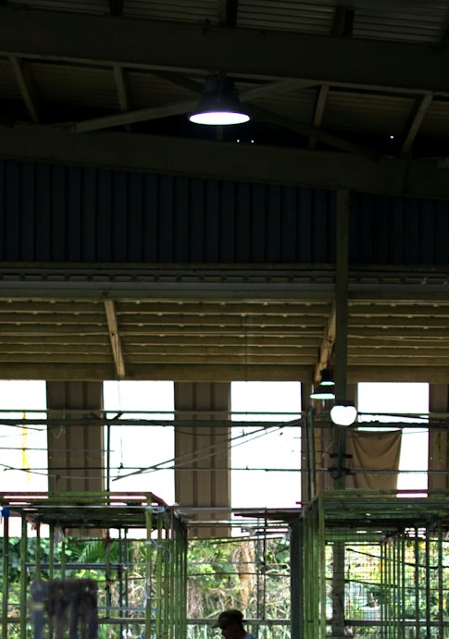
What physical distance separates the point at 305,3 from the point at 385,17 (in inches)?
30.7

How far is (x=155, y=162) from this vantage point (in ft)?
62.0

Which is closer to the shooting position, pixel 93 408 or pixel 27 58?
pixel 27 58

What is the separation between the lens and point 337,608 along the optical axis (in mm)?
18864

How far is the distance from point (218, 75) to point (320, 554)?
5018 mm

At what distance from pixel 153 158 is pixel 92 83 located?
1.27 meters

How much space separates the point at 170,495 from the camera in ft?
78.6

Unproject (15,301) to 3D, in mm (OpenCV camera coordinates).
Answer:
(-2914, -242, 20787)

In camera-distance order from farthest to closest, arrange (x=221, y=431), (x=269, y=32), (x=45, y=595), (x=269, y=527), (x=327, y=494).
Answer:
(x=221, y=431)
(x=269, y=527)
(x=269, y=32)
(x=327, y=494)
(x=45, y=595)

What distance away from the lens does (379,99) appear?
57.0ft

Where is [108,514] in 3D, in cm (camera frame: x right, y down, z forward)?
(-99, 167, 1265)

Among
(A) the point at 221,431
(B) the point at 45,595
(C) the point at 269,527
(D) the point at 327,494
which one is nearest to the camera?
(B) the point at 45,595

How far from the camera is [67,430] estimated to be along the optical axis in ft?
78.6

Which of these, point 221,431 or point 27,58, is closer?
point 27,58

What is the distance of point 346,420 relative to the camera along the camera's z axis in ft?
57.0

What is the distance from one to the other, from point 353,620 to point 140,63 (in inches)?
320

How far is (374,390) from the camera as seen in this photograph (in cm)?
2431

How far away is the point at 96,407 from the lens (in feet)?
78.7

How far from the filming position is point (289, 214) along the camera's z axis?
19453 millimetres

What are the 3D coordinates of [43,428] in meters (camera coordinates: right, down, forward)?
(-2.93, 1.77, 24.13)

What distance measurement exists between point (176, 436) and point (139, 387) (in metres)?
1.01

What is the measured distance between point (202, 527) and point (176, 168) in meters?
8.05

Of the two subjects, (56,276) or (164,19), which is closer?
(164,19)
